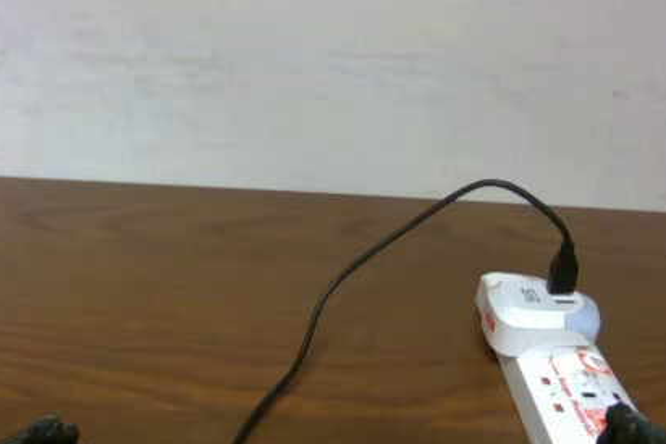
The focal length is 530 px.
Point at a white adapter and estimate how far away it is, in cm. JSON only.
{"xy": [542, 325], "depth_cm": 33.2}
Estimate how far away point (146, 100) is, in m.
0.57
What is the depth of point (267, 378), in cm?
34.9
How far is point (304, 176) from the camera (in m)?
0.62
